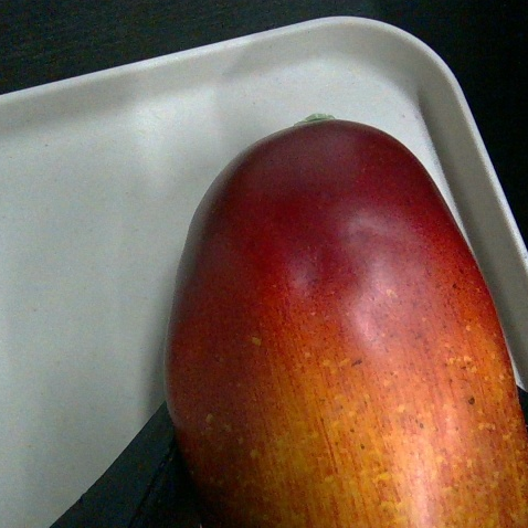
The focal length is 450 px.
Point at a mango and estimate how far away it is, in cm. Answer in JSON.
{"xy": [345, 328], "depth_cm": 6.2}
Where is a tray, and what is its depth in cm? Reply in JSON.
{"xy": [48, 219], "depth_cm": 12.1}
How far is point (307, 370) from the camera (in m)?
0.061
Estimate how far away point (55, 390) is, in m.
0.111
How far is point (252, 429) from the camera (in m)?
0.061
